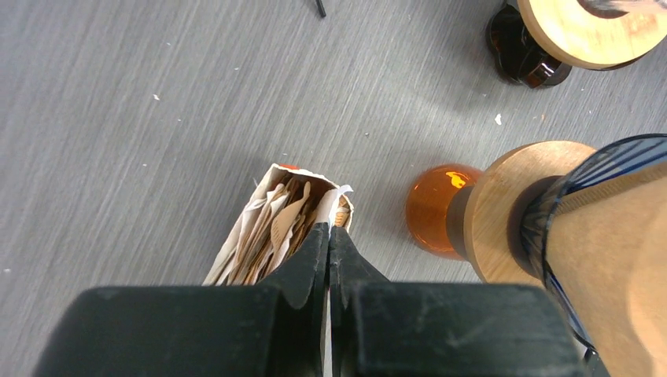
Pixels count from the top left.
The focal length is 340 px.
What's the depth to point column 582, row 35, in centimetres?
23.4 centimetres
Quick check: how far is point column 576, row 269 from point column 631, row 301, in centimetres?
3.1 centimetres
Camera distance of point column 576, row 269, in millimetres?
132 millimetres
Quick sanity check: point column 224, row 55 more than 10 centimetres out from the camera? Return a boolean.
True
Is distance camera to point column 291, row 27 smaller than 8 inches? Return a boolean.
False
